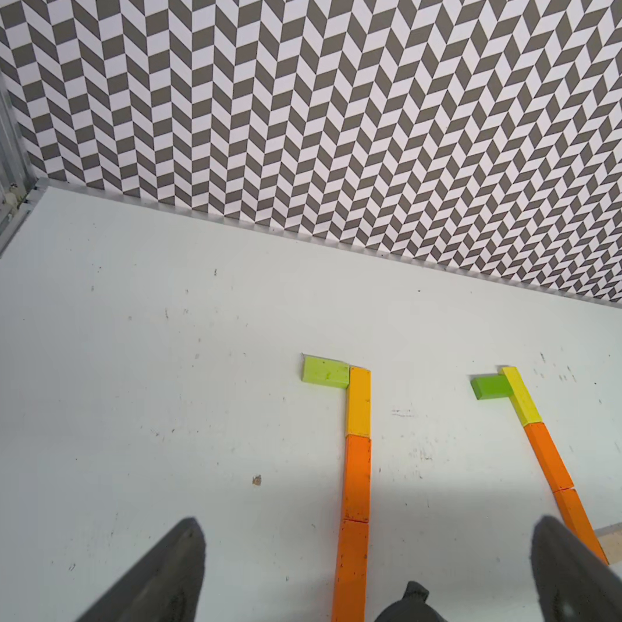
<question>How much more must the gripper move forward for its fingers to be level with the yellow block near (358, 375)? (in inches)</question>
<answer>14.2 inches</answer>
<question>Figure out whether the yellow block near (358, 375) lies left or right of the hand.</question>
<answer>right</answer>
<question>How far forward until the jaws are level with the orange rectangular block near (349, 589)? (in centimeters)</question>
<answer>15.7 centimeters</answer>
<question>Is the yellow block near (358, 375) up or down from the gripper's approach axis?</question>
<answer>down</answer>
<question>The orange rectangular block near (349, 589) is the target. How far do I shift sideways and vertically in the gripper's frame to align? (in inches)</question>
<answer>0.1 inches right and 12.3 inches down</answer>
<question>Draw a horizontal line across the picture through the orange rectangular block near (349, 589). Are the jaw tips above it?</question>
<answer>yes</answer>
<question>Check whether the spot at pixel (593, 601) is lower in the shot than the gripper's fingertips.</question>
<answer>yes</answer>
